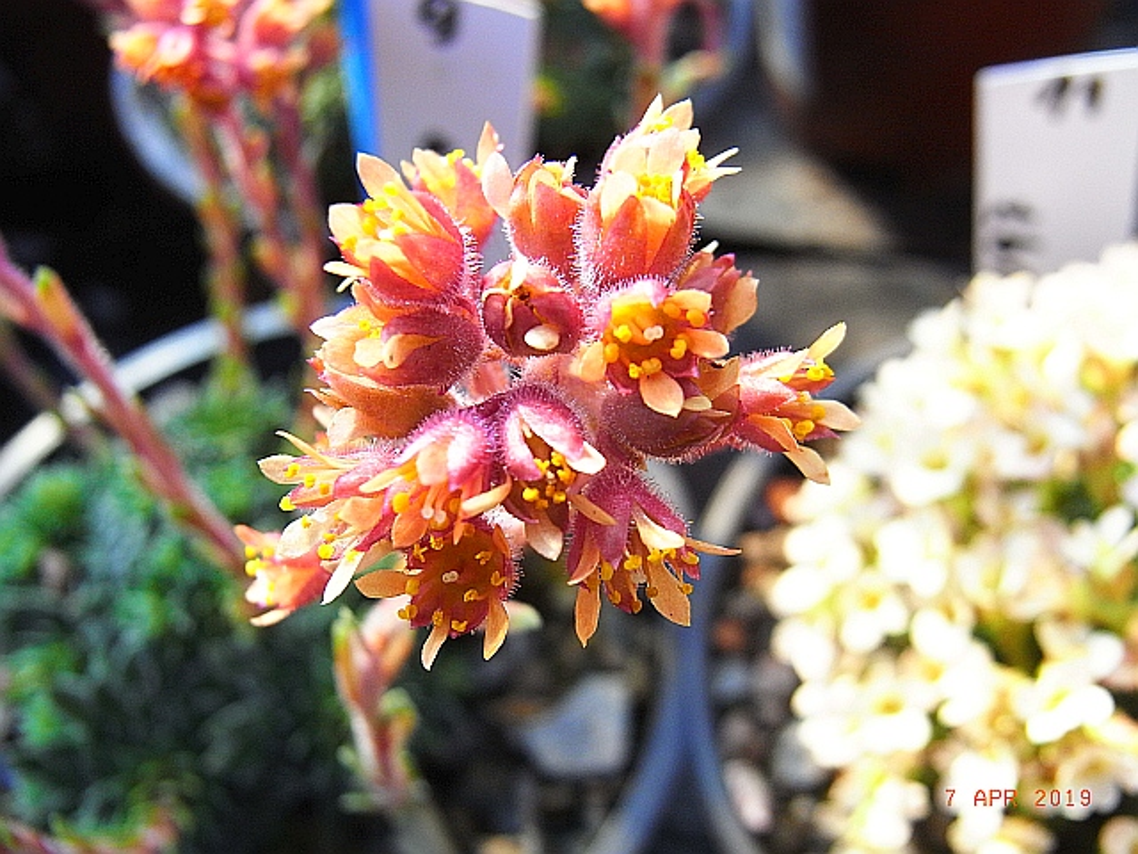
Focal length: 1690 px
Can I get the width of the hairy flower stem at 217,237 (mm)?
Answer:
3 millimeters
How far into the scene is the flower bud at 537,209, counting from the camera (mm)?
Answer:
89 millimeters
